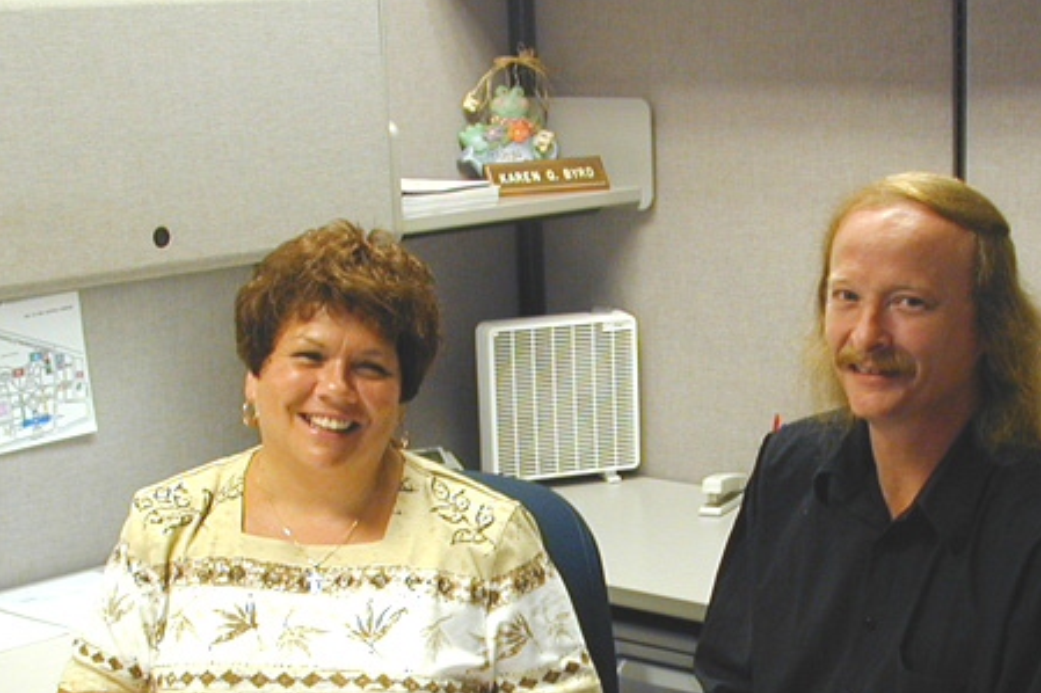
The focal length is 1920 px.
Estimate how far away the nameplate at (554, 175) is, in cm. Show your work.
Edges: (488, 179), (607, 173)
Physical span ≈ 17.5 cm
Apparent span = √((607 - 488)² + (179 - 173)²) = 119 px
Distance from the camera = focal length × physical span / apparent span = 1920 × 17.5 / 119 = 282.4 cm
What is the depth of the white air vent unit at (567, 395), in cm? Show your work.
Edges: (558, 314), (558, 480)
Physical span ≈ 25.6 cm
Apparent span = 480 - 314 = 166 px
Distance from the camera = focal length × physical span / apparent span = 1920 × 25.6 / 166 = 296.1 cm
